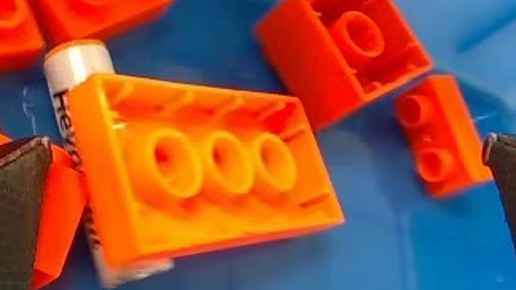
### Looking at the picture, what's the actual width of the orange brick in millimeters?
31 mm

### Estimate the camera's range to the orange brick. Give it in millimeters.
117 mm

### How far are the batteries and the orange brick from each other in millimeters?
32 mm

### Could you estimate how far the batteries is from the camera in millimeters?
125 mm

